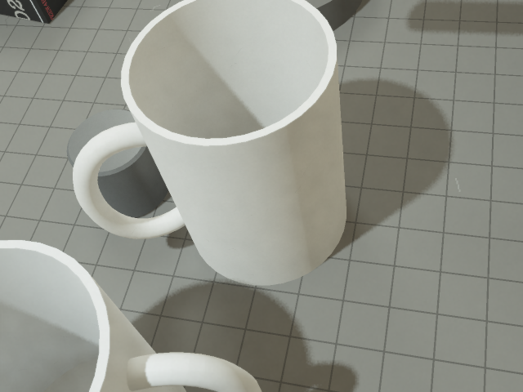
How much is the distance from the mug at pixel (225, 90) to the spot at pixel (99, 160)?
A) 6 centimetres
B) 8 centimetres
B
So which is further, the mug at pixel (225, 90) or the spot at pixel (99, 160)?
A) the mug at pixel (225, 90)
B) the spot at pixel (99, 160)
A
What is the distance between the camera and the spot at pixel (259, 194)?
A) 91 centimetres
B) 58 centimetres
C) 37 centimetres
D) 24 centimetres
D
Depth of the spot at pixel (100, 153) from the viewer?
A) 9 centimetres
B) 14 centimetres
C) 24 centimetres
C
